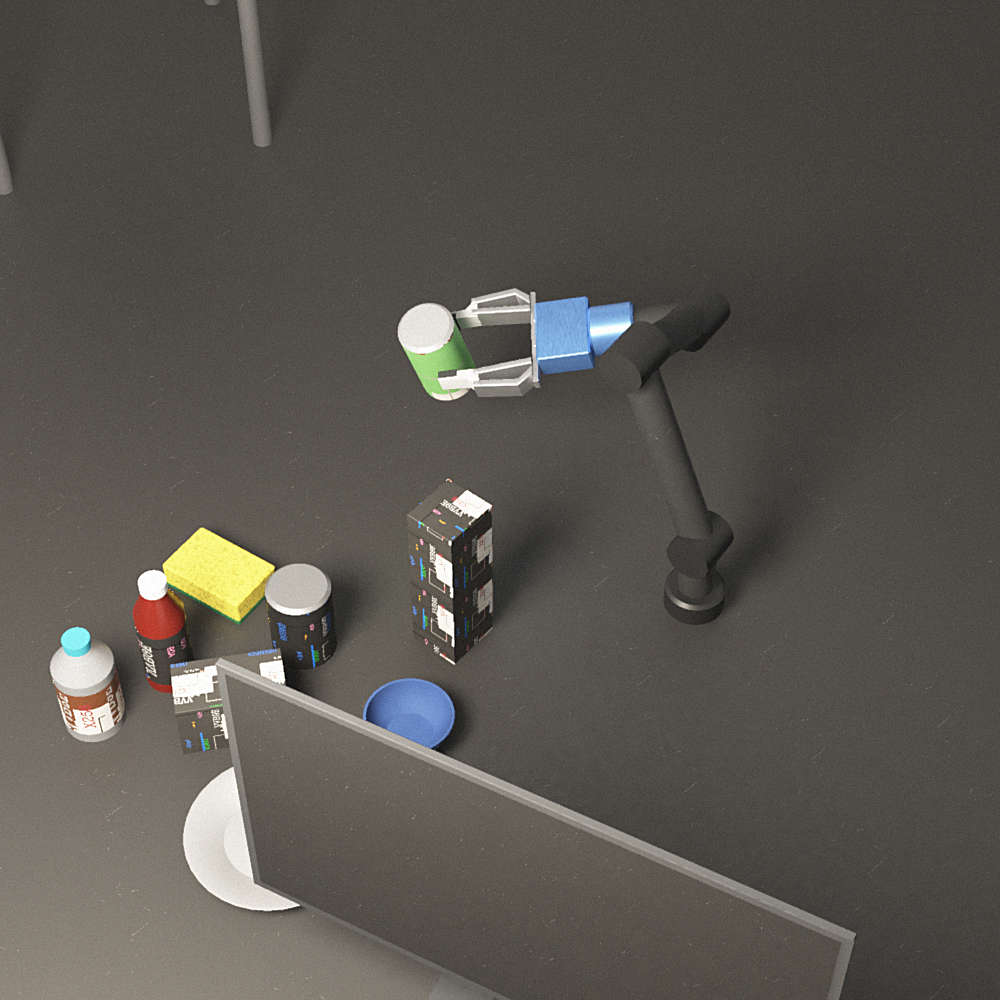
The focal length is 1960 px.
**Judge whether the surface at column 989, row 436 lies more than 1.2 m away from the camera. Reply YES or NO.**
YES

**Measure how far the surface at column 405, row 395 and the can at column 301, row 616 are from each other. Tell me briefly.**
Around 0.47 m.

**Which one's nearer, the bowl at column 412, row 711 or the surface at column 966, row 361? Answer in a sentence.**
The bowl at column 412, row 711 is the nearer one.

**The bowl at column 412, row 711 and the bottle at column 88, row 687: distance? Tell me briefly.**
approx 0.36 m

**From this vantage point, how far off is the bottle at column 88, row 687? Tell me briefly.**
About 2.11 m.

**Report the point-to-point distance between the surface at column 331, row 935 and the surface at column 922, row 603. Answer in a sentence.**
It's about 0.80 m.

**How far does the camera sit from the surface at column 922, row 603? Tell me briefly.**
Estimated at 2.31 m.

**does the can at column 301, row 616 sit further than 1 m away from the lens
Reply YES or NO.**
YES

